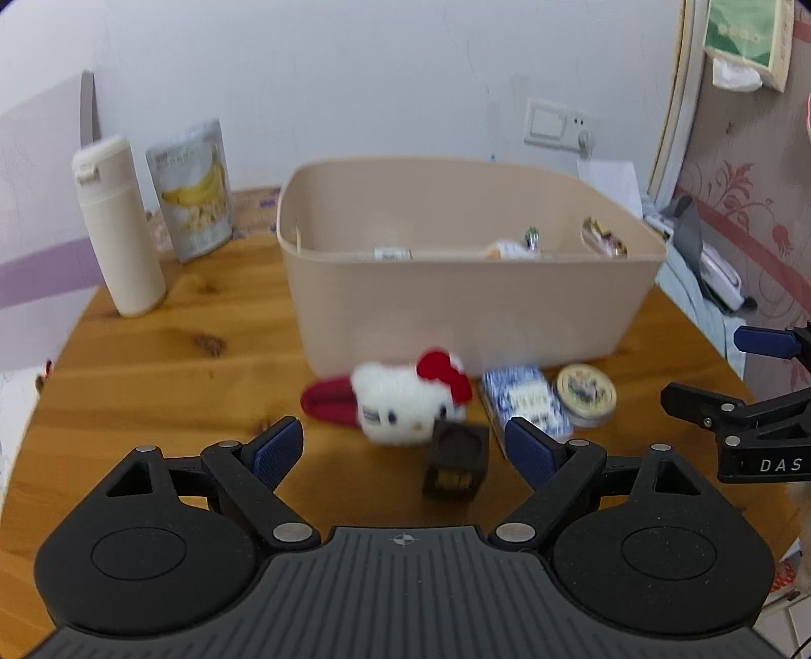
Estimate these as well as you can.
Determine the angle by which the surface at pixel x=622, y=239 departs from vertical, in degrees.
1°

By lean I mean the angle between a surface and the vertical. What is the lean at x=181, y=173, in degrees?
8°

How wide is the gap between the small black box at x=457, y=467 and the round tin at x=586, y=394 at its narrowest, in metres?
0.079 m

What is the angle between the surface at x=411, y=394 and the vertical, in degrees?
59°

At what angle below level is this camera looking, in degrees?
41°

